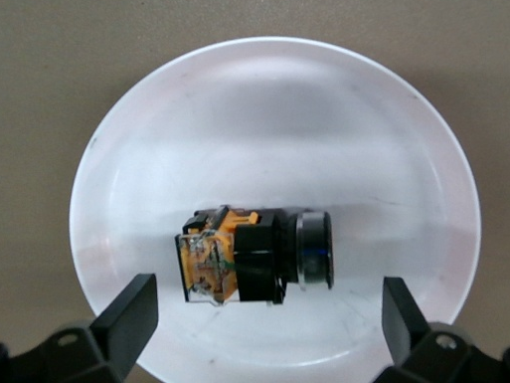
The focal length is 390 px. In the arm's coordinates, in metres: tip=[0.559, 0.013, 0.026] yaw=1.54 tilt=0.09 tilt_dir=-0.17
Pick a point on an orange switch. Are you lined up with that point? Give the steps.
Orange switch: pixel (256, 256)
Where the gripper would land: (273, 285)
Error right in the picture ≈ -0.005 m
Error up in the picture ≈ 0.015 m
Picture right, in the arm's axes = (cos(yaw), sin(yaw)) = (cos(1.54), sin(1.54)) = (0.031, 1.000)
Picture up, in the arm's axes = (-sin(yaw), cos(yaw)) = (-1.000, 0.031)
Move = error right · picture right + error up · picture up = -0.005 · (0.031, 1.000) + 0.015 · (-1.000, 0.031) = (-0.015, -0.005) m
Target = tip + move = (0.559, 0.013) + (-0.015, -0.005) = (0.544, 0.008) m
Distance to move = √((-0.015)² + (-0.005)²) = 0.016 m
Lined up (within 0.02 m)? 0.016 < 0.02, so yes
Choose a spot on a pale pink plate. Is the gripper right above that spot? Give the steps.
Pale pink plate: pixel (276, 95)
Where the gripper would land: (273, 285)
Error right in the picture ≈ 0.003 m
Error up in the picture ≈ 0.079 m
Picture right, in the arm's axes = (cos(yaw), sin(yaw)) = (cos(1.54), sin(1.54)) = (0.031, 1.000)
Picture up, in the arm's axes = (-sin(yaw), cos(yaw)) = (-1.000, 0.031)
Move = error right · picture right + error up · picture up = 0.003 · (0.031, 1.000) + 0.079 · (-1.000, 0.031) = (-0.079, 0.005) m
Target = tip + move = (0.559, 0.013) + (-0.079, 0.005) = (0.480, 0.018) m
Distance to move = √((-0.079)² + 0.005²) = 0.079 m
Lined up (within 0.02 m)? 0.079 ≥ 0.02, so no
